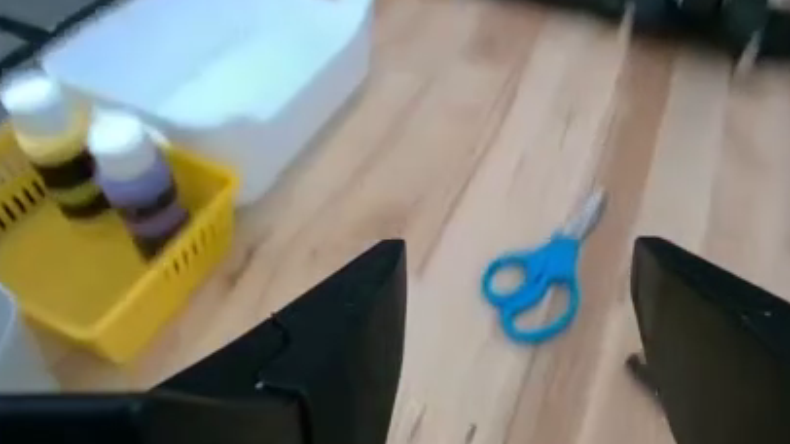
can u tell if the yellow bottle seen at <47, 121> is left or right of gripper left
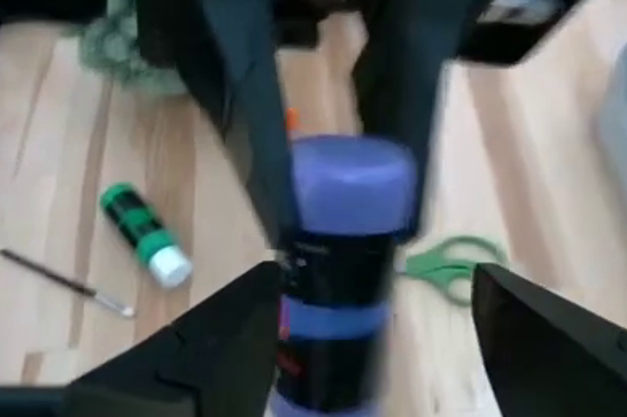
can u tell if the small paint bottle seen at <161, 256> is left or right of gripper left
